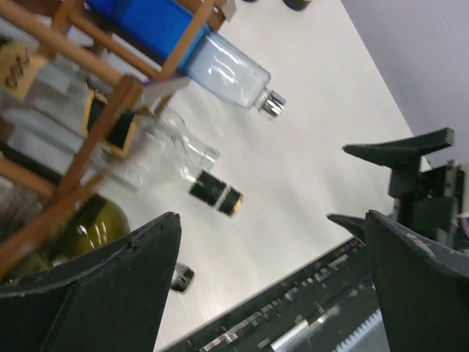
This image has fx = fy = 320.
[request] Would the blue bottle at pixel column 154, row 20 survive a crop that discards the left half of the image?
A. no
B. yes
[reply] A
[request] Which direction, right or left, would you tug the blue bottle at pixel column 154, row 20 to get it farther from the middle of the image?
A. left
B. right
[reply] A
